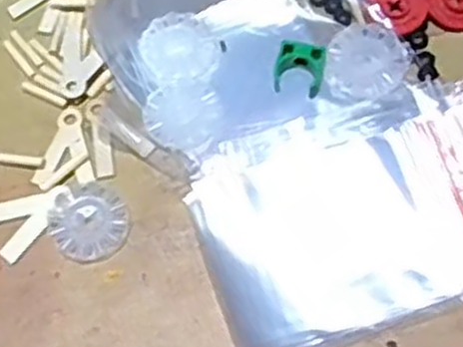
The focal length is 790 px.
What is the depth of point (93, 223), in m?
0.38
